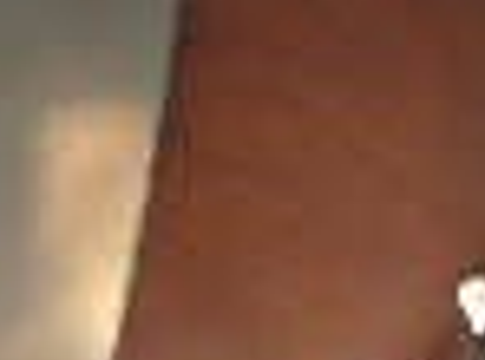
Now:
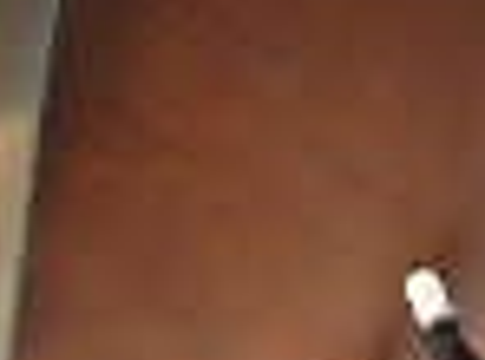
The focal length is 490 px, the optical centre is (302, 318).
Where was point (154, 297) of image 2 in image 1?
[209, 309]
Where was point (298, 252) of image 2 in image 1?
[348, 261]
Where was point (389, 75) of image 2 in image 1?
[429, 84]
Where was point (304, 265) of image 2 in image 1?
[355, 274]
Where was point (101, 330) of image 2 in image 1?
[159, 342]
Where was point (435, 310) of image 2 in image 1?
out of view
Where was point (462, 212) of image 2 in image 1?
out of view
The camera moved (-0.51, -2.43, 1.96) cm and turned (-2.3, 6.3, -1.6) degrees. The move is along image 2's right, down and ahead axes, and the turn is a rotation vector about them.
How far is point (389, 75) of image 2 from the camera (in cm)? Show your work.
In image 1: (429, 84)
Lens distortion: too large to triangulate
Depth by eye ≈ 100.5 cm
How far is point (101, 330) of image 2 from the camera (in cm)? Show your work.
In image 1: (159, 342)
Lens distortion: too large to triangulate
Depth by eye ≈ 100.5 cm
